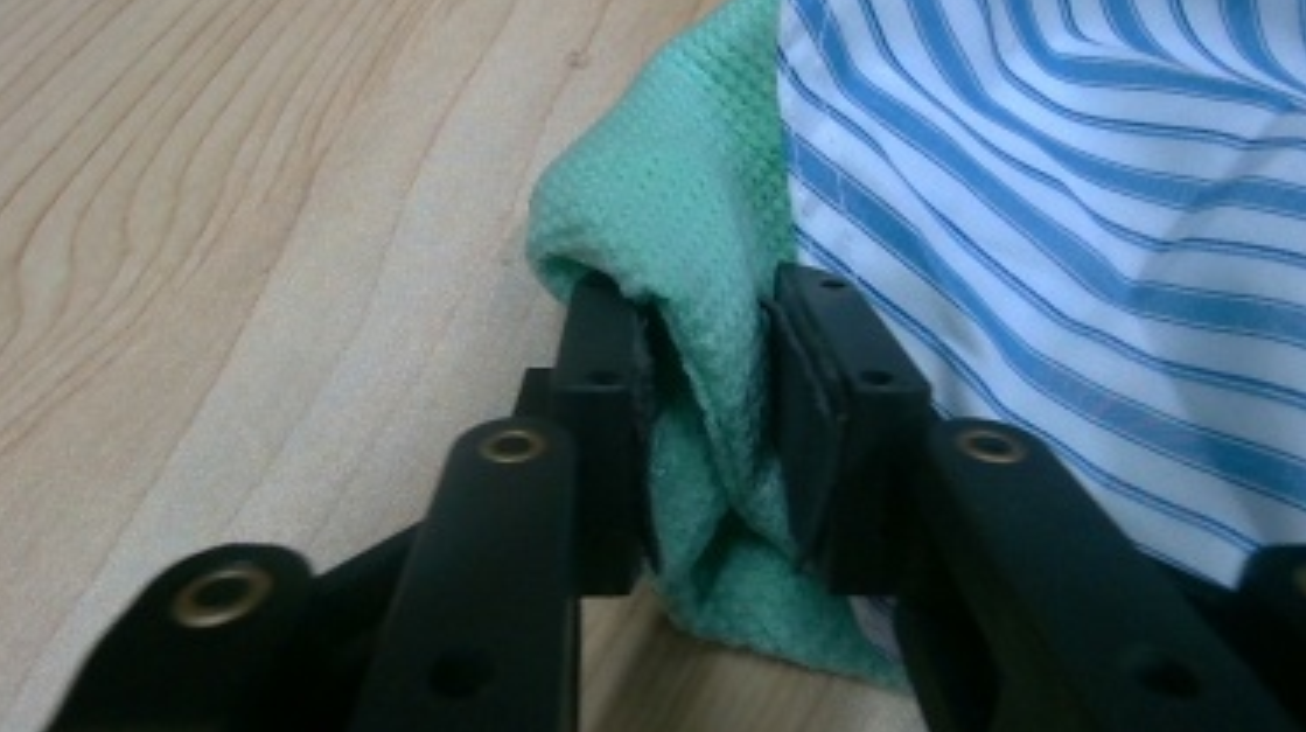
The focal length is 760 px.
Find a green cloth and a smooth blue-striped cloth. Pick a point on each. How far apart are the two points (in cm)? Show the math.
Green cloth: pixel (663, 197), depth ≈ 9.4 cm
Smooth blue-striped cloth: pixel (1083, 99), depth ≈ 12.2 cm
Gap across the image ≈ 7.2 cm
Depth gap = 12.2 − 9.4 = 2.8 cm
Distance = √(gap across the image² + depth gap²) = √(7.2² + 2.8²) = 7.7 cm
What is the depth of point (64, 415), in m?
0.108
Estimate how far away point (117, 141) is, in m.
0.125
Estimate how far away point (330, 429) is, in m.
0.108
